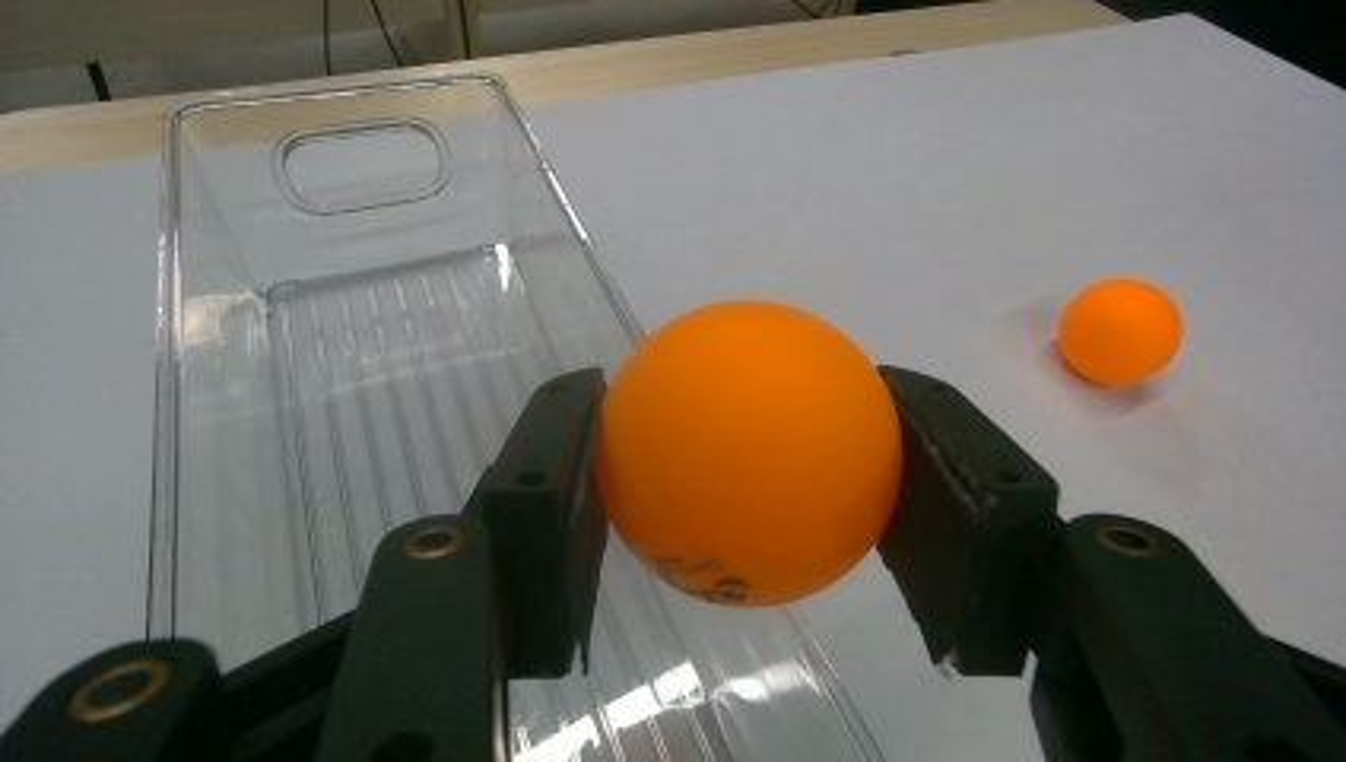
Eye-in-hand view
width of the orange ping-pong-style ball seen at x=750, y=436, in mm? Somewhere near 33 millimetres.
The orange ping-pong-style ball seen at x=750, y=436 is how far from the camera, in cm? Approximately 7.0 centimetres.
